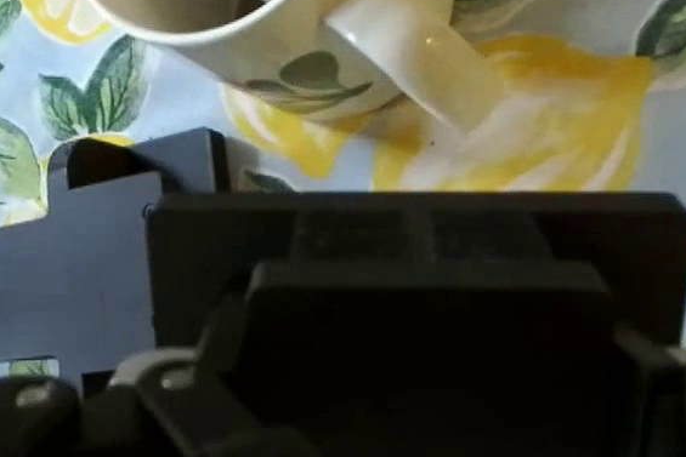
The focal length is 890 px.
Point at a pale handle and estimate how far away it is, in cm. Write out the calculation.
Pixel: (412, 45)
Edge pixels: (393, 81), (444, 22)
Size in the image = √((444 − 393)² + (81 − 22)²) = 78 px
Physical size ≈ 1.8 cm
Distance = focal length × physical size / size in the image = 890 × 1.8 / 78 = 20.5 cm
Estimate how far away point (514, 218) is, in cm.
16.1
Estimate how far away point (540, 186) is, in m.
0.276
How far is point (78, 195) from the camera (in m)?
0.295
